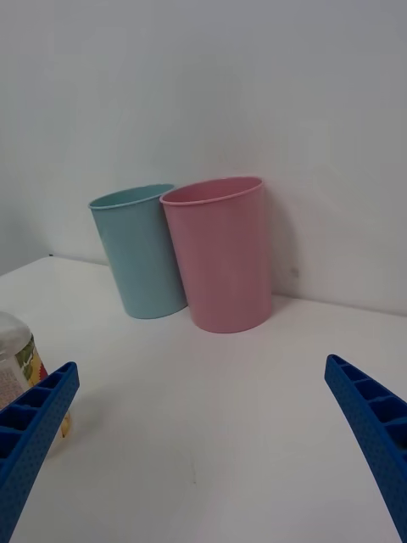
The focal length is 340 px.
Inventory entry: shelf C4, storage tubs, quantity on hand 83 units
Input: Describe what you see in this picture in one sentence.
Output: Two tapered containers, one pink and one blue-green, stand on a white surface against a pale wall, with part of a labelled item at the left and blue gripper fingers at the edges.
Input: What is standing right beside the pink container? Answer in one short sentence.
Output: A light blue-green container is standing right next to it.
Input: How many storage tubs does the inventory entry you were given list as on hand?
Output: 83 units
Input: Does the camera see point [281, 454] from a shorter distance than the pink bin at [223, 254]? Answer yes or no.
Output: Yes.
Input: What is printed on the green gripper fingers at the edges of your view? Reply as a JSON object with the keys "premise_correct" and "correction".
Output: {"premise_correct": false, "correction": "The gripper fingers are blue, not green, and no print is visible on them."}
